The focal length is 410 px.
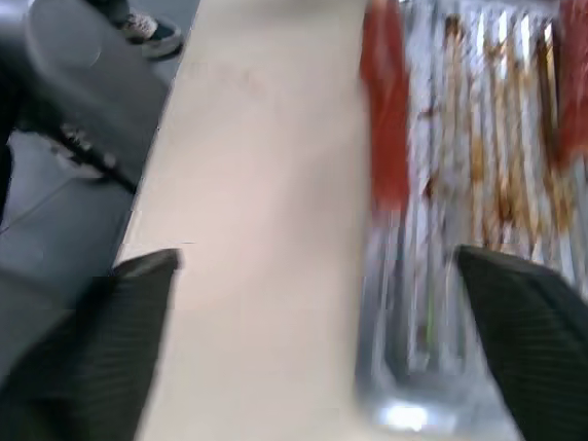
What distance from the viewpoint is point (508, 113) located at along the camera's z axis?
0.667ft

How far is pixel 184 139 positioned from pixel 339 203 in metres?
0.075

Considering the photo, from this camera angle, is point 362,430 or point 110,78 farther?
point 110,78

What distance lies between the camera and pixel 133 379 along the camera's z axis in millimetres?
70

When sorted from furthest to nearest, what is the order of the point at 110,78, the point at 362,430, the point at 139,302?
the point at 110,78 → the point at 362,430 → the point at 139,302

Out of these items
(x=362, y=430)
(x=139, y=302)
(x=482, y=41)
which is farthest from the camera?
(x=482, y=41)

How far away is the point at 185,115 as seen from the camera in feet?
0.610

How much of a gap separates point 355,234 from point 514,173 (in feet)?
0.282

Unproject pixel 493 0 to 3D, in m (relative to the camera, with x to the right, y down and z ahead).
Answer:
(0.109, -0.120, 0.220)

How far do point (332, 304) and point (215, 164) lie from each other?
79 mm

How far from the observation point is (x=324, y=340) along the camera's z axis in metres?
0.169

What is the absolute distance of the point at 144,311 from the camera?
0.076m

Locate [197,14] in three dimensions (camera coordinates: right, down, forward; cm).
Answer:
(-4.9, -10.5, 20.8)

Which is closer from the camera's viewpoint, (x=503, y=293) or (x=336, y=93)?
(x=503, y=293)

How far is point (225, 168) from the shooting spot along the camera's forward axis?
179 millimetres

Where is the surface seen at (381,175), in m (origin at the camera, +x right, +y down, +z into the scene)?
(0.038, -0.019, 0.175)

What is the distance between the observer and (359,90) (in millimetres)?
198

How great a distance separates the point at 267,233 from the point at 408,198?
0.065m

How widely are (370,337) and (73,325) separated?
0.422 ft

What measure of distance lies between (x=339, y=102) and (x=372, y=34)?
0.036 meters

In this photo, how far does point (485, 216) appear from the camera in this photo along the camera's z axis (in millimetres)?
186

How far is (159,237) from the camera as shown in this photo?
16.4cm

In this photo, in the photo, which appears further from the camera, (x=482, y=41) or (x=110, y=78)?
(x=110, y=78)
